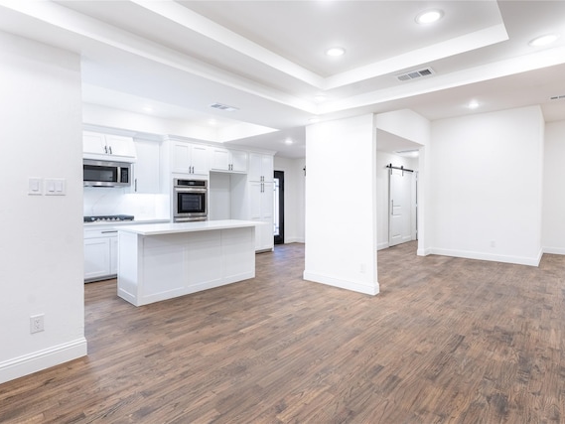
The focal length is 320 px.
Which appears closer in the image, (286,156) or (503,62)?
(503,62)

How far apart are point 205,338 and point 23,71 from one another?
2.54m

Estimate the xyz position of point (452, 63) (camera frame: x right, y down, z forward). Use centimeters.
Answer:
(168, -147, 307)

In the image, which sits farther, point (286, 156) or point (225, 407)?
point (286, 156)

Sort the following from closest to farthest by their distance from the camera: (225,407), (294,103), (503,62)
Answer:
(225,407) < (503,62) < (294,103)

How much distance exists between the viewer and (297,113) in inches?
171

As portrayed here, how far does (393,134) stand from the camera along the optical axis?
5460 mm

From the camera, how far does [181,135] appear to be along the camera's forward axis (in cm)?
626

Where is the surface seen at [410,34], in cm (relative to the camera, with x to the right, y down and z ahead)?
(116, -161, 283)

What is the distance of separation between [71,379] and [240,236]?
9.36ft

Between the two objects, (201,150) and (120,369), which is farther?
(201,150)

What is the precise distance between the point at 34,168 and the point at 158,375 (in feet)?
5.86

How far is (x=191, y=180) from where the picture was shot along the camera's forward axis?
638 centimetres

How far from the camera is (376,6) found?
2.44 metres

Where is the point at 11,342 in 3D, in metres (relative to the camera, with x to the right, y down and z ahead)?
(-1.94, 0.93, 2.32)

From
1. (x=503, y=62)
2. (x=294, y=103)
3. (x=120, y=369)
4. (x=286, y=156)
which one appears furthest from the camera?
(x=286, y=156)

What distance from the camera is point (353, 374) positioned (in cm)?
231

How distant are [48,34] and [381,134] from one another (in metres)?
4.65

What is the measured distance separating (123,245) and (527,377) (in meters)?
4.29

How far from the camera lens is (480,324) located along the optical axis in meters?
3.18

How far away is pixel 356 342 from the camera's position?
2.83 m

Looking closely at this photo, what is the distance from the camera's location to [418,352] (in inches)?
104

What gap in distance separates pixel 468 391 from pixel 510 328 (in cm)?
141
